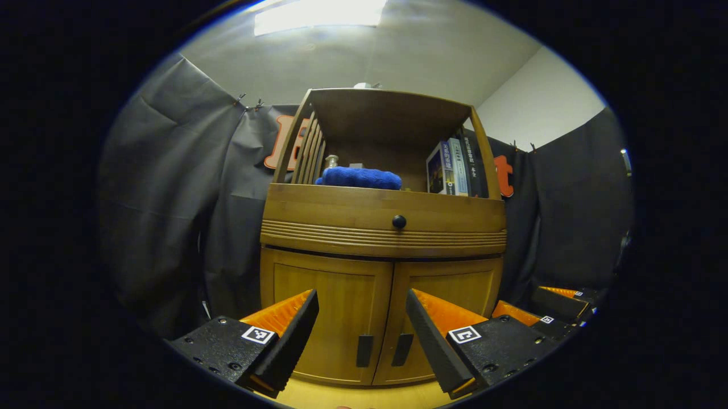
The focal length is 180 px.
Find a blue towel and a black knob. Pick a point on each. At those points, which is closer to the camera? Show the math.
Blue towel: pixel (359, 177), depth ≈ 37.9 cm
Black knob: pixel (400, 221), depth ≈ 30.9 cm
Comparison: 30.9 < 37.9
Closer: black knob
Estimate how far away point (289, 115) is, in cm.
78.7
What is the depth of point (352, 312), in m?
0.297
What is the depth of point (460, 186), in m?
0.453
